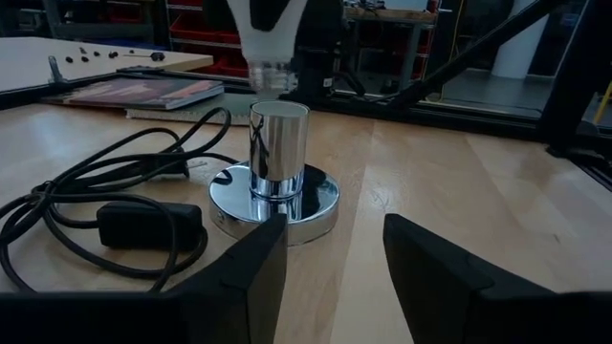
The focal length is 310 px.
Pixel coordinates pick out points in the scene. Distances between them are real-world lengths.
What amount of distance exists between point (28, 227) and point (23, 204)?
0.082 ft

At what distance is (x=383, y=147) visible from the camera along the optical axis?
14.84 inches

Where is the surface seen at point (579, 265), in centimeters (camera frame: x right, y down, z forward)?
(18.5, 6.2, 21.0)

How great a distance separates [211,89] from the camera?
18.67 inches

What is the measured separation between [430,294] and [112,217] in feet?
0.608

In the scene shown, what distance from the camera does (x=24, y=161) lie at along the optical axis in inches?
11.07

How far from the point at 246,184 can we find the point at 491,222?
199 mm

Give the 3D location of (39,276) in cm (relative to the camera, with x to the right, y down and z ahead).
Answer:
(-15.4, 5.9, 17.6)

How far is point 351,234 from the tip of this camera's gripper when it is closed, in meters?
0.117

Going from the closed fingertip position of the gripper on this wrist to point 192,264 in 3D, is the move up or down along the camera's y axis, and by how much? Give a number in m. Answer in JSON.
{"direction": "down", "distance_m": 0.036}

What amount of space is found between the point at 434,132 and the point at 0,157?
0.497 metres

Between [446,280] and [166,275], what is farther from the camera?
[166,275]

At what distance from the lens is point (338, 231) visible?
22.5 cm

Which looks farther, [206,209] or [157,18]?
[157,18]

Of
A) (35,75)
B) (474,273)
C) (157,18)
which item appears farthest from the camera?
(157,18)

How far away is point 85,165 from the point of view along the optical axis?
0.250 metres

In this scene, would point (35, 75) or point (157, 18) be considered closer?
point (35, 75)

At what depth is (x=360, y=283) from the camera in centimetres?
18.3

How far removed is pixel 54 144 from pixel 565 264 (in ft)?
1.507

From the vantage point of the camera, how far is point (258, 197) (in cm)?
22.7

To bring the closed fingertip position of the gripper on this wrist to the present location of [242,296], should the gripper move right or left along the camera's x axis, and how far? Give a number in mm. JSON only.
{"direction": "left", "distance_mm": 22}

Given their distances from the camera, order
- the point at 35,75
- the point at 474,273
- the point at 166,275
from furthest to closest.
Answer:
the point at 35,75, the point at 166,275, the point at 474,273

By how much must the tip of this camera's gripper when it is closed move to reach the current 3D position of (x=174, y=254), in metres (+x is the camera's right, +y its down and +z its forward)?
(-0.087, 0.027, 0.067)

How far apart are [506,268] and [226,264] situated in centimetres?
20.3

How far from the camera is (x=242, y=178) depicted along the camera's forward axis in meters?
0.249

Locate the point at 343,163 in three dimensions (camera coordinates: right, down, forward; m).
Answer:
(0.037, -0.011, 0.328)

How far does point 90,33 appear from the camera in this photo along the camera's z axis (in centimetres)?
275.8
